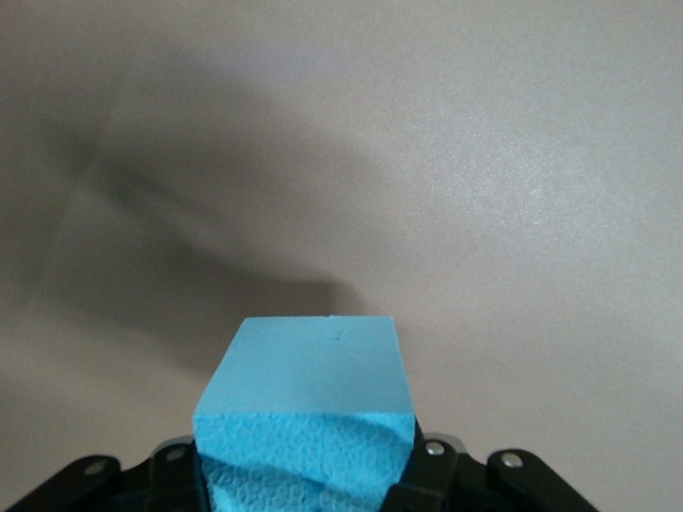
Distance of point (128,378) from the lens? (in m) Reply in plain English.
Relative to the camera, point (128,378) sits at a depth of 0.223 m.
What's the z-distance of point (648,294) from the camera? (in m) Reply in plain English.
The z-distance from the camera to point (648,294) is 0.202 m.
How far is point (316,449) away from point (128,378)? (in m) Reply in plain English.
The direct distance between point (316,449) and point (128,378) works out to 0.161 m.
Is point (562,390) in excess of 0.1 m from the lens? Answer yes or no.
yes
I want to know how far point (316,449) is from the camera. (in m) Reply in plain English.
Point (316,449) sits 0.106 m from the camera.
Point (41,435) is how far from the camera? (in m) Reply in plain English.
The depth of point (41,435) is 0.234 m.
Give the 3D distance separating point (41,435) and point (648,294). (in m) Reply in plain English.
From point (41,435) to point (648,294) it is 0.336 m.
